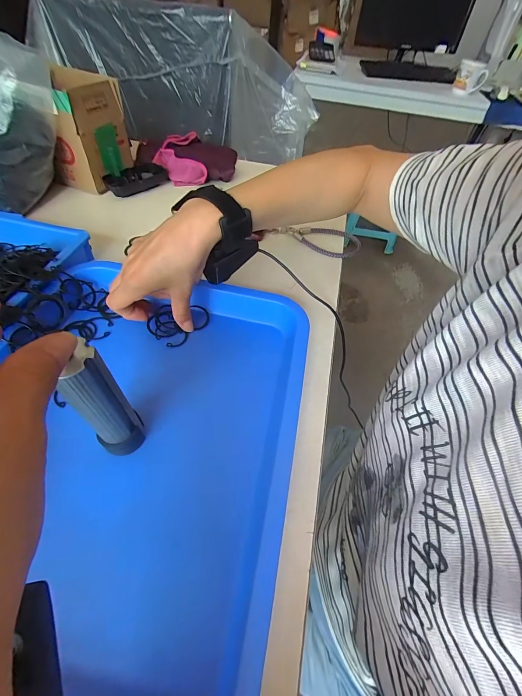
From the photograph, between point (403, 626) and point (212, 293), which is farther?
point (212, 293)

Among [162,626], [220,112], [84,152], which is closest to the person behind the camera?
[162,626]

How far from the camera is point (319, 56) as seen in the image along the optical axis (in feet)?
4.519

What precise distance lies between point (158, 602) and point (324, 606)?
21.2 centimetres

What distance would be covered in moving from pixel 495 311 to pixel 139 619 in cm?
31.8

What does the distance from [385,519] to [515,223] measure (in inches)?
9.05

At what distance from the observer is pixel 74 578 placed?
0.205 m

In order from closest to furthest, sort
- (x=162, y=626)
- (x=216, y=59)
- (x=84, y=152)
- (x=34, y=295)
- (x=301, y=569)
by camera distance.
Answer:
(x=162, y=626), (x=301, y=569), (x=34, y=295), (x=84, y=152), (x=216, y=59)

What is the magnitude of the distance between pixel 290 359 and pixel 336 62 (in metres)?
1.759

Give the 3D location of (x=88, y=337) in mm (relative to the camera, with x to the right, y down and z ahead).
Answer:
(-199, -12, 338)

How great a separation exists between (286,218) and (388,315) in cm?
133.4

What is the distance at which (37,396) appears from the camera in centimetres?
10.6

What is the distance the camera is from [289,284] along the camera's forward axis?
0.416 meters

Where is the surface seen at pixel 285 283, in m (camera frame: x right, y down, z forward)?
(0.035, -0.091, 0.416)

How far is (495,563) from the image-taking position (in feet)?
0.449

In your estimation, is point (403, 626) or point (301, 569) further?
point (301, 569)

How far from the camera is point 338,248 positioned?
0.503m

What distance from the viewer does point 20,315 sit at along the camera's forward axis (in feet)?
0.964

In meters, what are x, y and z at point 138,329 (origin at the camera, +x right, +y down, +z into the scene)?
(-0.142, -0.021, 0.340)

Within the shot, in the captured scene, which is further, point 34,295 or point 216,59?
point 216,59

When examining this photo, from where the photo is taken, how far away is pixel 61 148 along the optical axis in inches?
18.90

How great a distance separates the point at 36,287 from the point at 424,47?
2.104 metres

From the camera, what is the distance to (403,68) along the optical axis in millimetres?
1461
